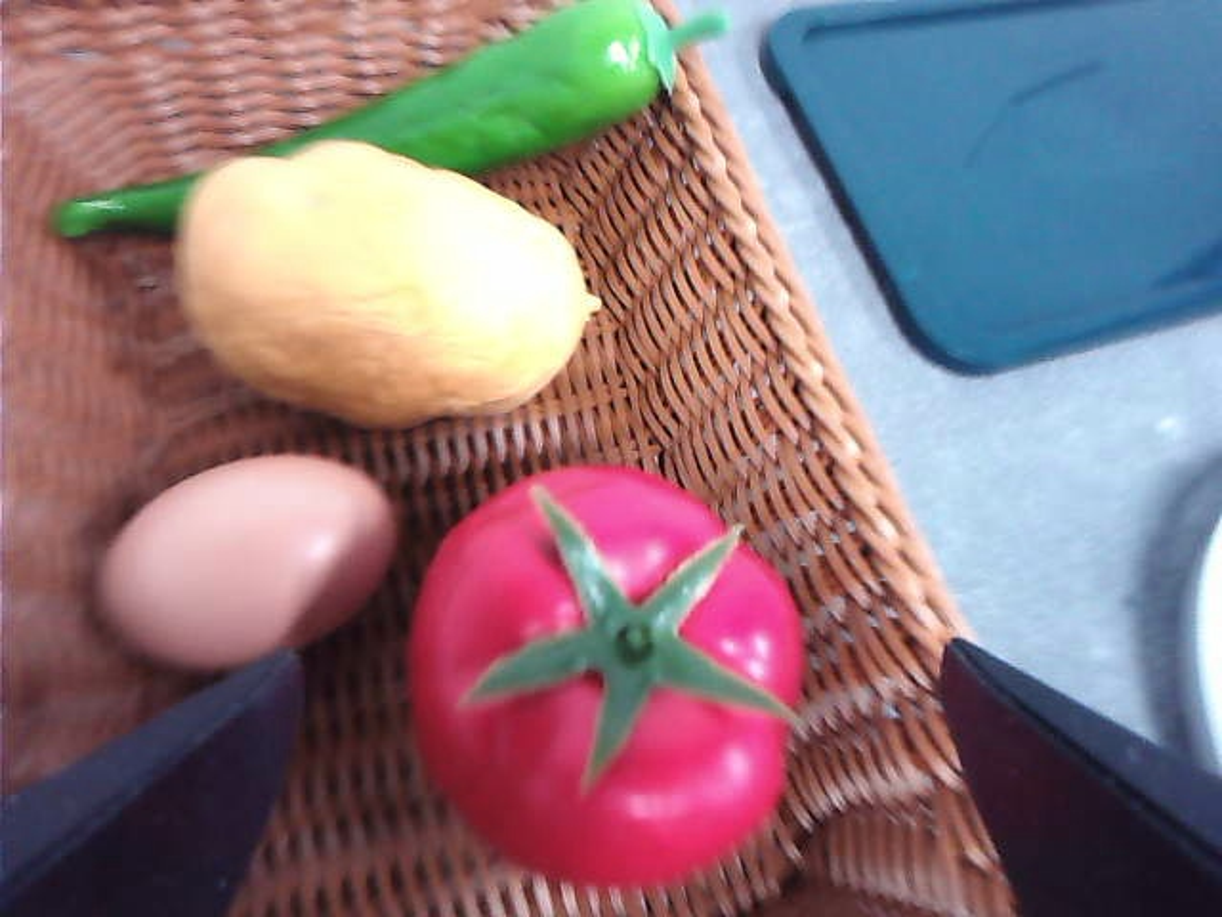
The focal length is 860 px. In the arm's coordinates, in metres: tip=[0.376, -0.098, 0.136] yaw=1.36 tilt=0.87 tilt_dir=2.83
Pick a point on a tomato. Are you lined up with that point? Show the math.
Tomato: at (606, 673)
Where the gripper would land if it went straight down: (613, 713)
Gap right in the picture: about -0.001 m
Gap up in the picture: about 0.007 m
Picture right, in the arm's axes = (cos(yaw), sin(yaw)) = (cos(1.36), sin(1.36)) = (0.209, 0.978)
Picture up, in the arm's axes = (-sin(yaw), cos(yaw)) = (-0.978, 0.209)
Move = gap right * picture right + gap up * picture up = -0.001 * (0.209, 0.978) + 0.007 * (-0.978, 0.209) = (-0.007, 0.000) m
Goal = tip + move = (0.376, -0.098) + (-0.007, 0.000) = (0.369, -0.098) m
Length of the move = sqrt((-0.007)^2 + 0.000^2) = 0.007 m
Lined up (within 0.02 m)? 0.007 < 0.02, so yes
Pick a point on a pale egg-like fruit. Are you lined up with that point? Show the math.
Pale egg-like fruit: at (243, 556)
Where the gripper would land if it went straight down: (613, 713)
Gap right in the picture: about -0.074 m
Gap up in the picture: about 0.037 m
Picture right, in the arm's axes = (cos(yaw), sin(yaw)) = (cos(1.36), sin(1.36)) = (0.209, 0.978)
Picture up, in the arm's axes = (-sin(yaw), cos(yaw)) = (-0.978, 0.209)
Move = gap right * picture right + gap up * picture up = -0.074 * (0.209, 0.978) + 0.037 * (-0.978, 0.209) = (-0.052, -0.065) m
Goal = tip + move = (0.376, -0.098) + (-0.052, -0.065) = (0.324, -0.163) m
Length of the move = sqrt((-0.052)^2 + (-0.065)^2) = 0.083 m
Lined up (within 0.02 m)? 0.083 >= 0.02, so no
